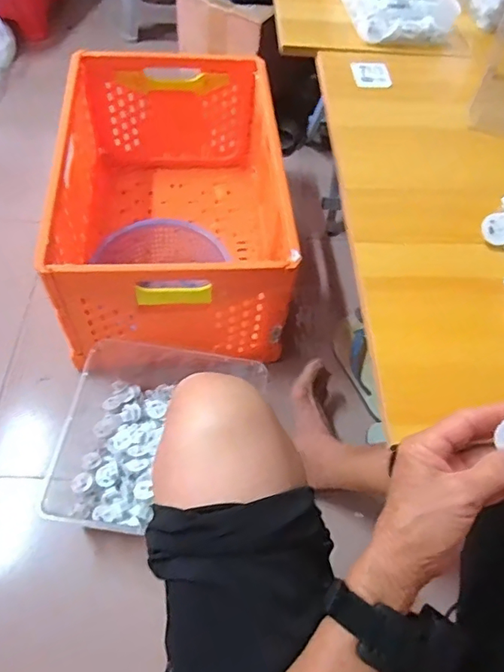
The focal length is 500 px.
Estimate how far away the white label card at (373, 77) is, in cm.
70.3
